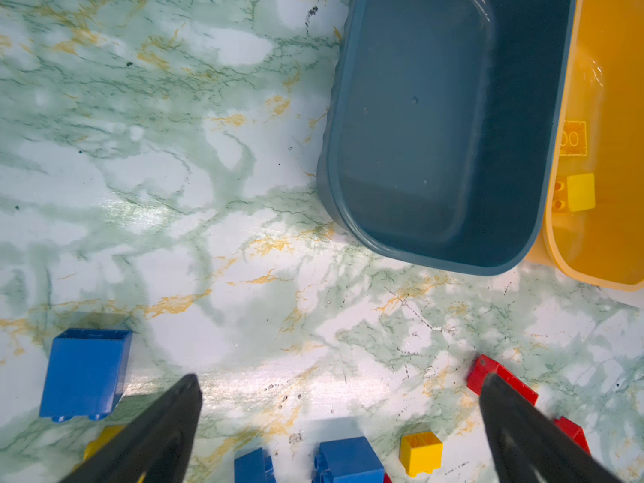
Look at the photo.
* **farthest of the yellow brick @ (419, 455) and the square blue brick @ (257, 482):** The yellow brick.
* **the yellow brick @ (419, 455) grip opening:** 36 mm.
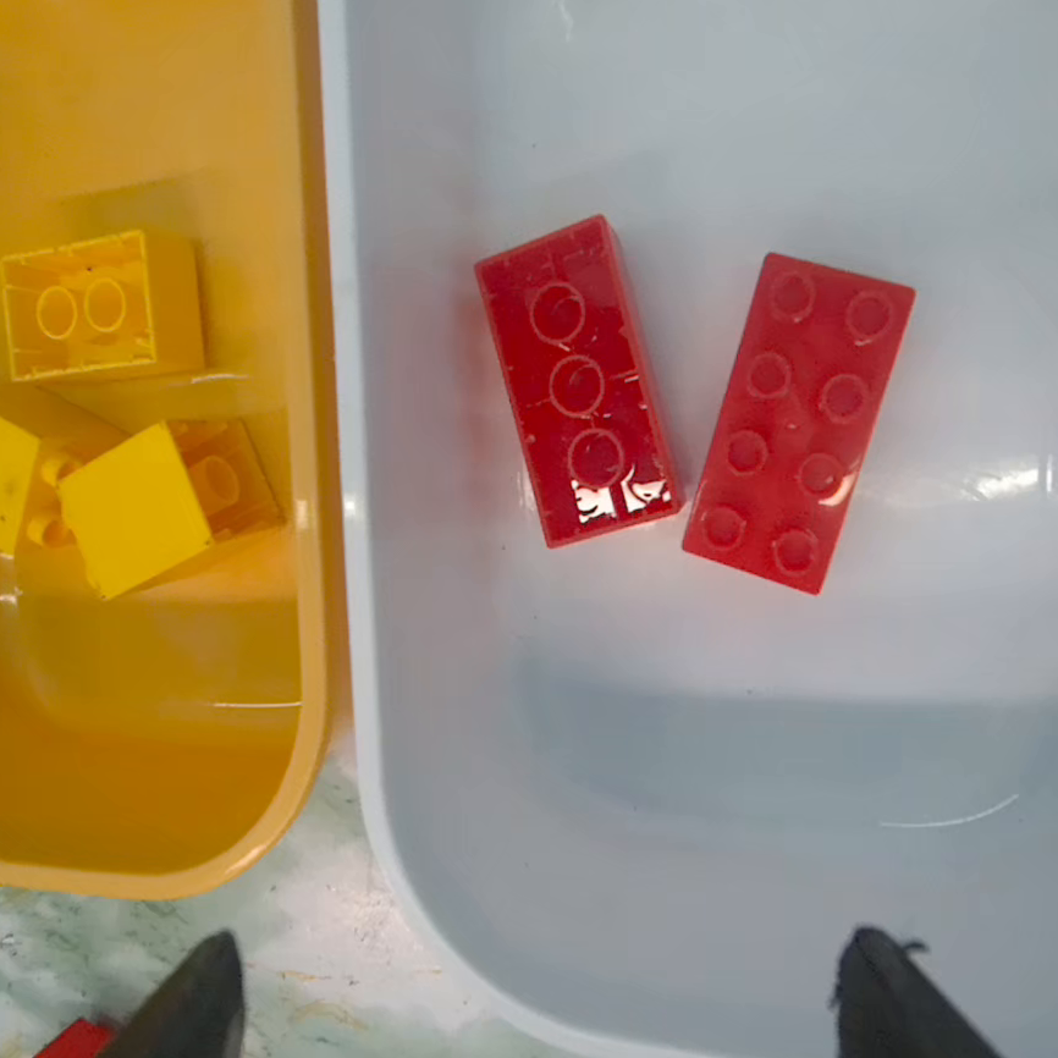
* **the long red lego @ (826, 319) grip opening:** 31 mm.
